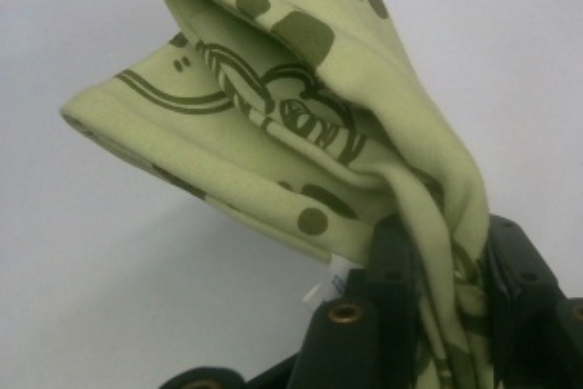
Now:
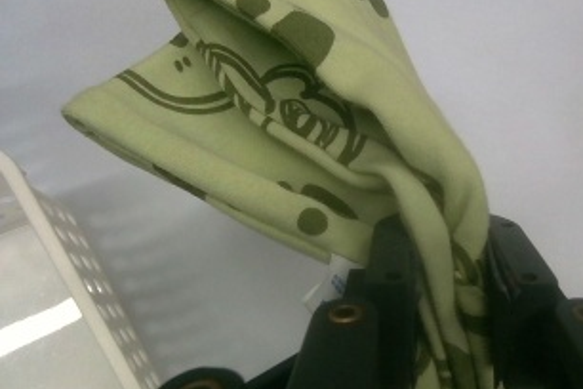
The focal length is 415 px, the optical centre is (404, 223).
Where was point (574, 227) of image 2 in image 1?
hidden
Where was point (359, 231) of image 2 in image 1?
moved
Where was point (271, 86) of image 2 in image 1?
moved
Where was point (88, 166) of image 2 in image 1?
out of view
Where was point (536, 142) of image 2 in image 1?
hidden
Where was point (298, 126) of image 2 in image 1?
moved
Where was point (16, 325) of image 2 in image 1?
out of view
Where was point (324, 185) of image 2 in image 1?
moved
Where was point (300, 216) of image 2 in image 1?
moved
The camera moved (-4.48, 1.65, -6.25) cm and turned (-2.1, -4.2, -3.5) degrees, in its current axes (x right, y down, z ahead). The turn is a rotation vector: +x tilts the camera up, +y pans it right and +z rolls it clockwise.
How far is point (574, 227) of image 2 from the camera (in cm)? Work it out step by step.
In image 1: hidden, so can't triangulate
Depth by eye ≈ 35.8 cm
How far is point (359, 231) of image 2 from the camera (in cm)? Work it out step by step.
In image 1: it moved, so can't triangulate
Depth by eye ≈ 11.1 cm
